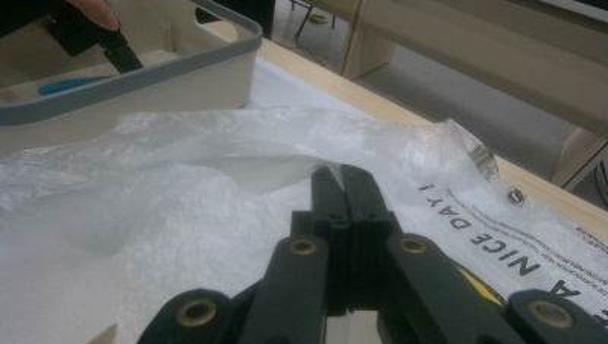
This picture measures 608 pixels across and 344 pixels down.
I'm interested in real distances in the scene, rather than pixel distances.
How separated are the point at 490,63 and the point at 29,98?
1.523 m

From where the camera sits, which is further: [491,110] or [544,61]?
[491,110]

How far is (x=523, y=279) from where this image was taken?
23.3cm

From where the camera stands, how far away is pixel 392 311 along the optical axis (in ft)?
0.233

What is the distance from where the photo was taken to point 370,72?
207.8 cm

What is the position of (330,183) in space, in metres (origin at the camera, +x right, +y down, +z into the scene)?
(0.009, 0.004, 0.108)

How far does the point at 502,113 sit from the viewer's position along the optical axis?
198.6cm

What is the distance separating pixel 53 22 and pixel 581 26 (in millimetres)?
1497

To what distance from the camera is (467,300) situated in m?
0.054

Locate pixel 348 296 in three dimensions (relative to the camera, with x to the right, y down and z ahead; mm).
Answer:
(11, 31, 81)

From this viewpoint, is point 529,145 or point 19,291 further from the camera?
point 529,145

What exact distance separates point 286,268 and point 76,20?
0.346 m

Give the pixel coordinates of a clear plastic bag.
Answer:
(140, 216)

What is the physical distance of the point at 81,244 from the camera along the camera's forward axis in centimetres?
24.6

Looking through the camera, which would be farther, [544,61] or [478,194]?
[544,61]

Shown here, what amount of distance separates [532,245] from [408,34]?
1.468 metres

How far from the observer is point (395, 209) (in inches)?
11.99

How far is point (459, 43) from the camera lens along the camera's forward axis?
1395mm
